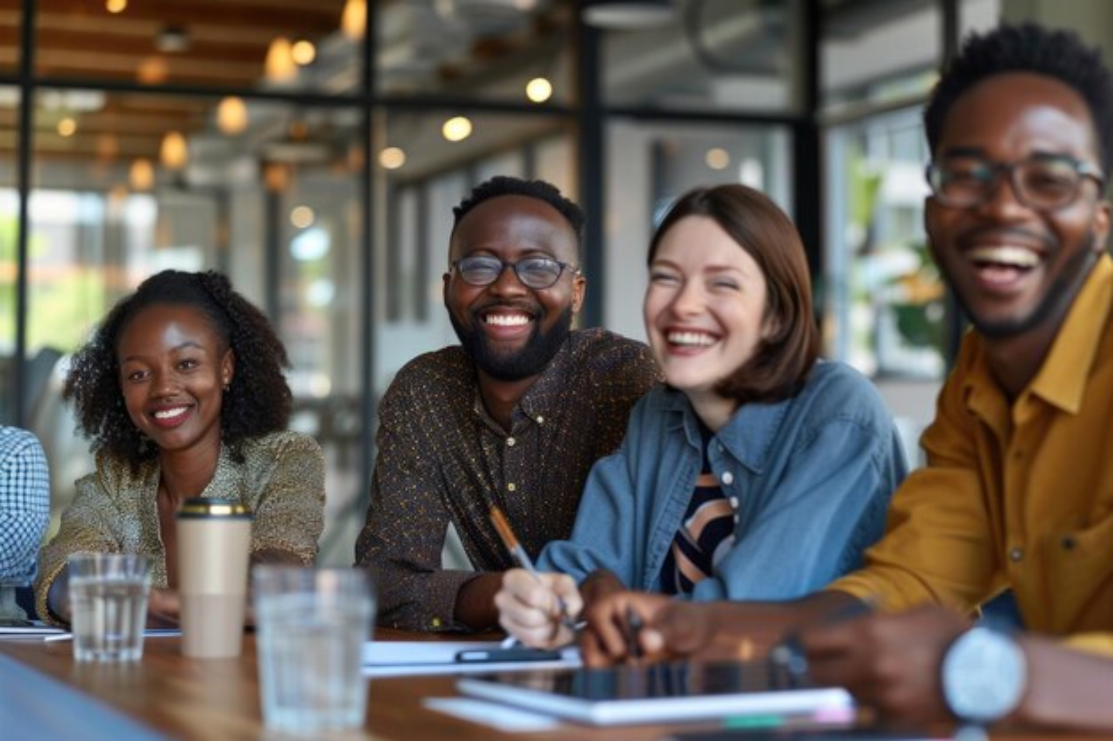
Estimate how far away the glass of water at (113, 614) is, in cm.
203.5
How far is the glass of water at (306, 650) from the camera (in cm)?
143.1
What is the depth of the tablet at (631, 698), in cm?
139.8
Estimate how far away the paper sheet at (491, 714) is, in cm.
142.7
